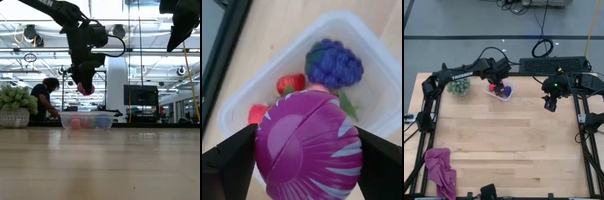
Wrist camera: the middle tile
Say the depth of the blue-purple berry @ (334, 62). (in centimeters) Approximately 16.6 centimeters
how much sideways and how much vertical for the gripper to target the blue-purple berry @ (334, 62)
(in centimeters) Right by 3.5 centimeters, up by 3.2 centimeters
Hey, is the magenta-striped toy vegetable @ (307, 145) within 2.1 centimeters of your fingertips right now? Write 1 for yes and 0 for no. 0
